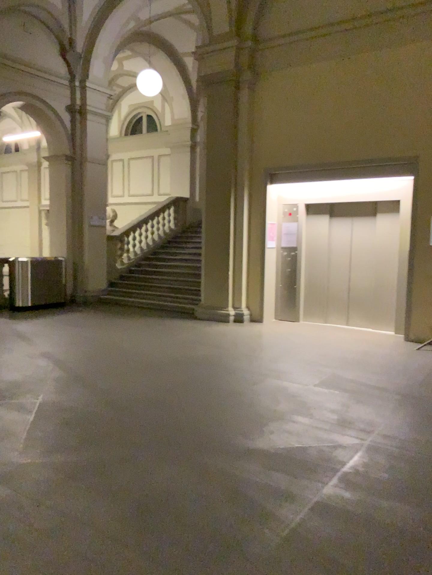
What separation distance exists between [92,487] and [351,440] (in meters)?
1.79

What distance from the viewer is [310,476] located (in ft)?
9.37

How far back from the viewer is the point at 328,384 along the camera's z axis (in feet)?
15.4

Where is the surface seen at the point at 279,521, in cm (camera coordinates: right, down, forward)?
(32, 120, 239)

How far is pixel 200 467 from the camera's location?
2.93 m

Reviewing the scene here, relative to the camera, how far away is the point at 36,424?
3549 millimetres

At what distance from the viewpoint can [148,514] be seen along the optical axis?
2412 millimetres

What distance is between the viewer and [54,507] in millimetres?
2463

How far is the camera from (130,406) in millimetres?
3957

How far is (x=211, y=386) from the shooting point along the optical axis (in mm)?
4574

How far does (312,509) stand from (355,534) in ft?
0.86

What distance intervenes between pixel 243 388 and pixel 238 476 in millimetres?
1705

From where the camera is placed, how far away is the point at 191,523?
2.35m

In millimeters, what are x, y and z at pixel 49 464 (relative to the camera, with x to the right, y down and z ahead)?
(-1008, 1121, 2924)

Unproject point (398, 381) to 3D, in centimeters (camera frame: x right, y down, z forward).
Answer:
(181, 100, 475)
